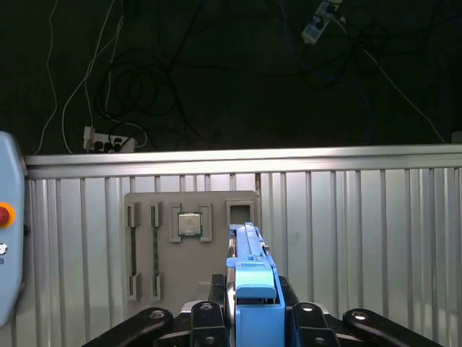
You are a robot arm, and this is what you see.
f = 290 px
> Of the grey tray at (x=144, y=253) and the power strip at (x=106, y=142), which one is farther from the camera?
the power strip
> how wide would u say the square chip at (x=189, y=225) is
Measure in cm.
about 3.4 cm
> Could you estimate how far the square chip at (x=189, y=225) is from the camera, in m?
about 0.434 m
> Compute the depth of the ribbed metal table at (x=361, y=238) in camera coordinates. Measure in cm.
about 45.6 cm
